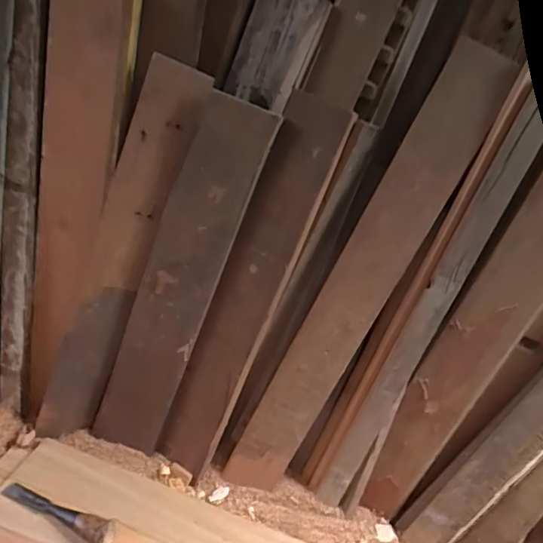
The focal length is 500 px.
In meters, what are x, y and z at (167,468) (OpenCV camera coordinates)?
(-0.209, 0.397, 1.012)

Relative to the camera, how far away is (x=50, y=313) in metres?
0.969

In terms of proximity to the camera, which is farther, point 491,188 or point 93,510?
point 93,510

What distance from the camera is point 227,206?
855mm

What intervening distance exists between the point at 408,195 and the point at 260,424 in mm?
515

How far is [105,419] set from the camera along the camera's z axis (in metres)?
1.046

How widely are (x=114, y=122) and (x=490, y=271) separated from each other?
67.2 cm

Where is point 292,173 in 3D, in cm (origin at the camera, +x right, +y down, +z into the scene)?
(3.4, -16.2, 83.6)

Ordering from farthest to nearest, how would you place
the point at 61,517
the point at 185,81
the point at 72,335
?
the point at 72,335 → the point at 61,517 → the point at 185,81

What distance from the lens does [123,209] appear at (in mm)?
885

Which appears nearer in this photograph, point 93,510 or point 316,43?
point 316,43

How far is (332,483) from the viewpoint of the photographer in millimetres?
1009

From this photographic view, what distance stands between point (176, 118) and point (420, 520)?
90.7 cm

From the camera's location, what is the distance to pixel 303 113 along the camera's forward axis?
806 millimetres

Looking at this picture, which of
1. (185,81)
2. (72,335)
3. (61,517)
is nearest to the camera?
(185,81)

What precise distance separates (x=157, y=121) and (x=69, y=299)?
0.378m

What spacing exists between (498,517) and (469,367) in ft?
1.132

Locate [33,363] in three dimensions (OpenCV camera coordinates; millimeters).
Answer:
(-482, 187, 1018)

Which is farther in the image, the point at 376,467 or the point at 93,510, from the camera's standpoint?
the point at 376,467

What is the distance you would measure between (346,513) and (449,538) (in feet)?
0.703

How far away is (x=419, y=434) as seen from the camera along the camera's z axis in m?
0.986

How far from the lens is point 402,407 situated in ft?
3.204

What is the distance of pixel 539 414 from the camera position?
0.913 metres
